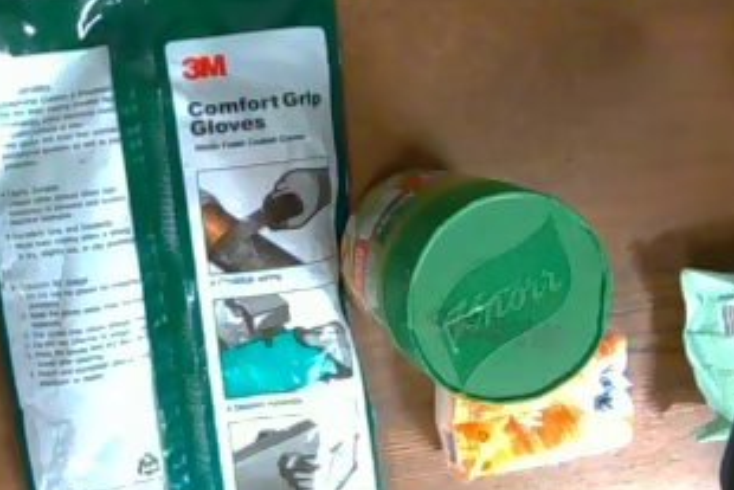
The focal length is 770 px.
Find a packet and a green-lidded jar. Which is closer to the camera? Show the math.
Packet: pixel (140, 31), depth ≈ 27.2 cm
Green-lidded jar: pixel (477, 271), depth ≈ 22.5 cm
Comparison: 22.5 < 27.2
Closer to the camera: green-lidded jar
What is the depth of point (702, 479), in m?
0.088
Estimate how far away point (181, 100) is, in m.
0.276
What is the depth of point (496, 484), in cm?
32.6
